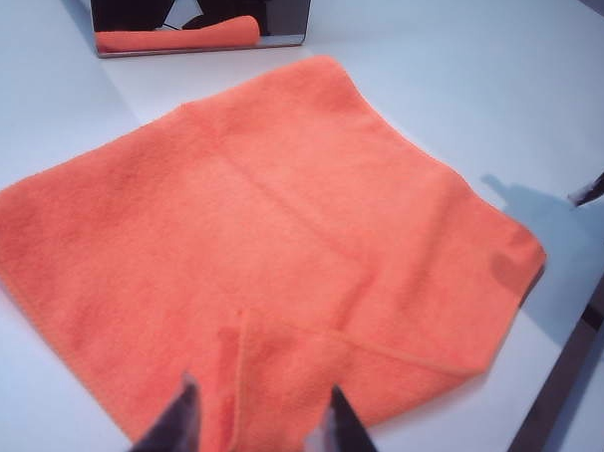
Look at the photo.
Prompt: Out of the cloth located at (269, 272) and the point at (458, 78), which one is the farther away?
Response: the point at (458, 78)

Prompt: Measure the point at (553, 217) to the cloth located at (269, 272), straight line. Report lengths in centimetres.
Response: 27.8 cm

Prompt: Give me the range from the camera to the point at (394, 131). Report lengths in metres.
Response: 0.394 m

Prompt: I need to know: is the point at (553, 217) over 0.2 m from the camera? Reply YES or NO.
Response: YES

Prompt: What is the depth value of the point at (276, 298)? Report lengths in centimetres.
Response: 25.7 cm

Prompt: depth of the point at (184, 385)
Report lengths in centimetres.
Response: 21.3 cm

